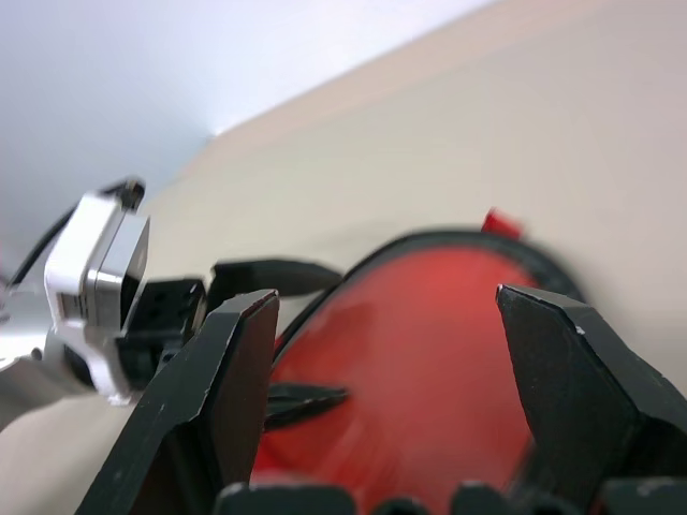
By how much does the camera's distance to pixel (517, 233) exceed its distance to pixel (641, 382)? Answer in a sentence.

Relative to the camera, pixel (517, 233) is deeper than pixel (641, 382) by 15.3 cm.

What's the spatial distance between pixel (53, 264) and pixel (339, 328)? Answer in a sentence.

Going straight from pixel (53, 264) to pixel (339, 328) covers 14.2 cm.

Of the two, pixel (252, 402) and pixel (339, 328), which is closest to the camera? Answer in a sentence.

In the depth comparison of pixel (252, 402) and pixel (339, 328), the closer one is pixel (252, 402).

